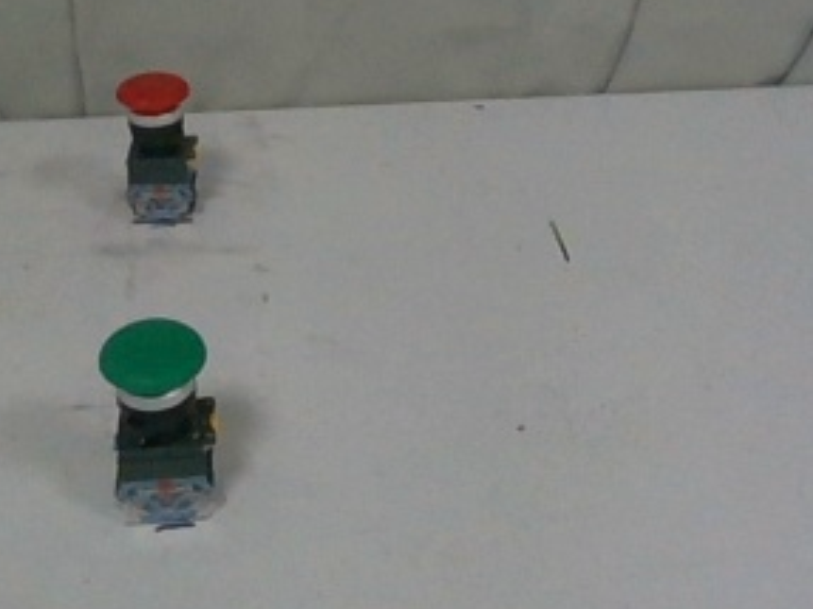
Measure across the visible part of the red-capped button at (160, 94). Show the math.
Physical size ~ 3.7 cm
Endpoints: (117, 94), (188, 94)
Size in pixels = 188 - 117 = 71 px
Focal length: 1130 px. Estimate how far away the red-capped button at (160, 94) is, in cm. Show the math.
Depth = focal length * physical size / size in pixels = 1130 * 3.7 / 71 = 58.9 cm
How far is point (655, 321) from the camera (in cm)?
53.0
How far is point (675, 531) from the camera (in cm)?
42.3
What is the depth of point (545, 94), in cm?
72.2
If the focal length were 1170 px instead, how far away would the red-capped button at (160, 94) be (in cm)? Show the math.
Depth = focal length * physical size / size in pixels = 1170 * 3.7 / 71 = 61.0 cm
